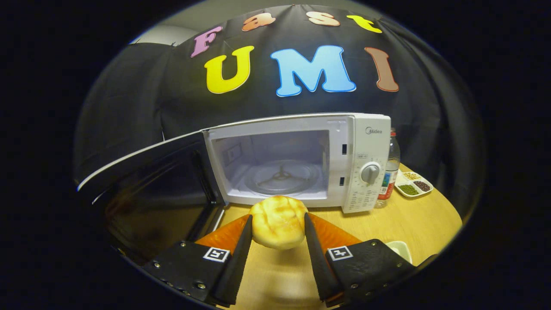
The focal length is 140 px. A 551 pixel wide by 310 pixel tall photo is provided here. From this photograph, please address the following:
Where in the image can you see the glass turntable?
[282,176]

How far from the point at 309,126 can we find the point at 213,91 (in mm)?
642

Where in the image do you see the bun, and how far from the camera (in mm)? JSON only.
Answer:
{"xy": [279, 221], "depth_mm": 124}

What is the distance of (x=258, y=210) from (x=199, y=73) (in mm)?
881

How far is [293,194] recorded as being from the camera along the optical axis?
0.315m

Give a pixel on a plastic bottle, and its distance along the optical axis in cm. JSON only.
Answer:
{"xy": [391, 172], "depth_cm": 22.9}

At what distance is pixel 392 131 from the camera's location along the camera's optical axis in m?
0.211

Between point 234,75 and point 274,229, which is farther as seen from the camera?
point 234,75

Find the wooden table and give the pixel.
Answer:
(413, 219)

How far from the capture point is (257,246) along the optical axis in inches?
9.13

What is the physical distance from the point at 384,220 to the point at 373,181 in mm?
130

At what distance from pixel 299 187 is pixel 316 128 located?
179 millimetres

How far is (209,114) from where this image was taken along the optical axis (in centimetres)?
64.4

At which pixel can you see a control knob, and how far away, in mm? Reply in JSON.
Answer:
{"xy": [369, 173], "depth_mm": 213}

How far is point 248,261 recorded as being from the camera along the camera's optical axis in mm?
193

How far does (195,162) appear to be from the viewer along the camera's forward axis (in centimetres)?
23.8

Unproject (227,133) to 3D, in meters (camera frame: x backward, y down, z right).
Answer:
(-0.239, -0.057, -0.093)

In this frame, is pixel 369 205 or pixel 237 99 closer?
pixel 369 205

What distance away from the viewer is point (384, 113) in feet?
1.524

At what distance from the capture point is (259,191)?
1.103ft

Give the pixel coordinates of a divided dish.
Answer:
[413, 184]

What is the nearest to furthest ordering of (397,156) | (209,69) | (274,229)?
(274,229) < (397,156) < (209,69)

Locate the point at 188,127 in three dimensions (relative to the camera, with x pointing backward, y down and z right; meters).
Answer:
(-0.687, -0.223, -0.534)
